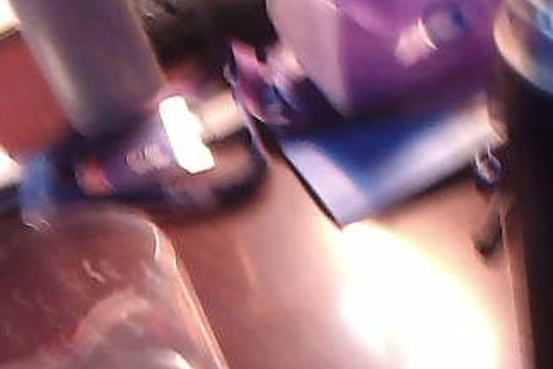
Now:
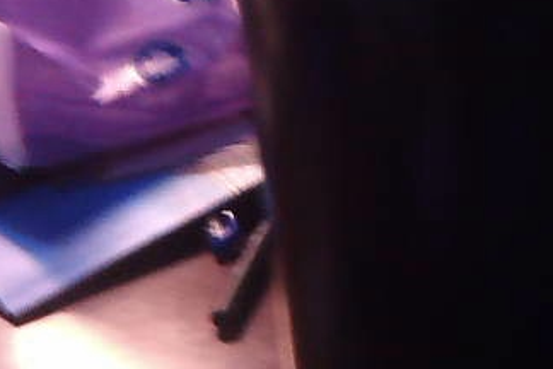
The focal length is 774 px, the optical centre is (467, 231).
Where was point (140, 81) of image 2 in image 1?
[428, 40]
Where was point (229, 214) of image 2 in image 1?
[494, 158]
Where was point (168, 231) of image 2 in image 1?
[445, 165]
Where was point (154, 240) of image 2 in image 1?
[435, 172]
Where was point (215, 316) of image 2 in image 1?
[478, 245]
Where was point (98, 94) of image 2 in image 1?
[396, 51]
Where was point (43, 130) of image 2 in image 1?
[359, 80]
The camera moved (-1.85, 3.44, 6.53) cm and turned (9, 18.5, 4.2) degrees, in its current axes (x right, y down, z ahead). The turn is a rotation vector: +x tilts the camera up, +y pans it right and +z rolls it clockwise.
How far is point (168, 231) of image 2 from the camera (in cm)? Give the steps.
Same point in image 1: (445, 165)
Lens distortion: small
With the camera's turn undone = (445, 165) rotated by (-9, -18.5, -4.2) degrees = (183, 299)
Shift in y = 299 - 231 = 68 px
Pixels from centre = 299 - 231 = 68 px
Depth = (focal length * move down - pixels from centre * move ahead) / shift = (774 * 3.44 - 68 * 6.53) / 68 = (2662.56 - 444.04) / 68 = 2218.52 / 68 = 32.6 cm
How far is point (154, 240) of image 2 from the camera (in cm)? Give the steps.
Same point in image 1: (435, 172)
Lens distortion: small
With the camera's turn undone = (435, 172) rotated by (-9, -18.5, -4.2) degrees = (172, 307)
Shift in y = 307 - 240 = 67 px
Pixels from centre = 307 - 231 = 76 px
Depth = (focal length * move down - pixels from centre * move ahead) / shift = (774 * 3.44 - 76 * 6.53) / 67 = (2662.56 - 496.28) / 67 = 2166.28 / 67 = 32.3 cm
